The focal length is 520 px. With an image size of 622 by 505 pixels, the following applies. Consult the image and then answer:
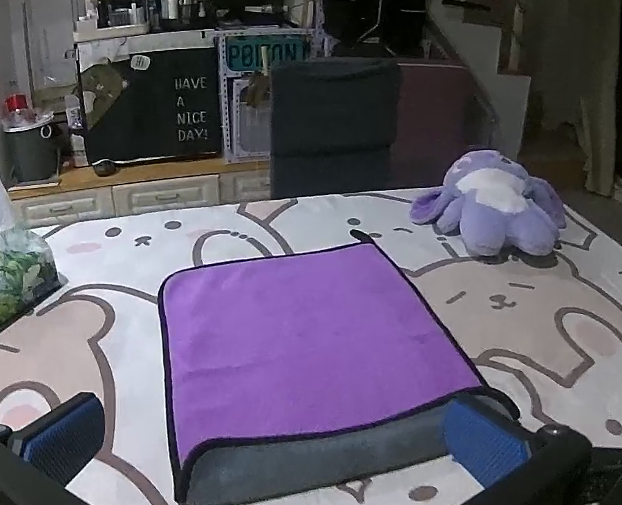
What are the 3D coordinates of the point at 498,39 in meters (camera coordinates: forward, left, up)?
(2.289, -0.940, 1.060)

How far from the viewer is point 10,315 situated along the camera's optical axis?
1.688ft

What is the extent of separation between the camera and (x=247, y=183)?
91.86 inches

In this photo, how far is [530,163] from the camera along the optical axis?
2730mm

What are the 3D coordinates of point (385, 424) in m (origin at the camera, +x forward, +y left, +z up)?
(0.418, -0.065, -0.145)

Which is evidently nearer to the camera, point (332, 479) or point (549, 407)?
point (332, 479)

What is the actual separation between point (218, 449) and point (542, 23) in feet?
10.258

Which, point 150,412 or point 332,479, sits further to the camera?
point 150,412

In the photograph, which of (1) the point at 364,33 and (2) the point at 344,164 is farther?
(1) the point at 364,33

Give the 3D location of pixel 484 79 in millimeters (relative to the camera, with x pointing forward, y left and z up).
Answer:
(2387, -877, 866)

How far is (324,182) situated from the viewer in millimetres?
1497

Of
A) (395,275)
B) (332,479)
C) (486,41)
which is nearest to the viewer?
(332,479)

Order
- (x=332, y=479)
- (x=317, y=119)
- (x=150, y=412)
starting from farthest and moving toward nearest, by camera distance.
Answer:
1. (x=317, y=119)
2. (x=150, y=412)
3. (x=332, y=479)

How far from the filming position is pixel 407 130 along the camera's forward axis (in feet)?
7.022

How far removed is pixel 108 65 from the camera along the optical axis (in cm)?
198.5

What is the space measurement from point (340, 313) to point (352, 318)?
0.049 ft

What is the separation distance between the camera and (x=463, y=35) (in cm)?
223.3

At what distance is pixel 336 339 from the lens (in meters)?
0.521

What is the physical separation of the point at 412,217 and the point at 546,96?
273.8cm

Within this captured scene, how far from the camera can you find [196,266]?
0.637 m

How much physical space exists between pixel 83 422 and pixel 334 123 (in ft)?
4.449

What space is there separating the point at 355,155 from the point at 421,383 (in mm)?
1096

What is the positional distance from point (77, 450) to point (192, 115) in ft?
7.316
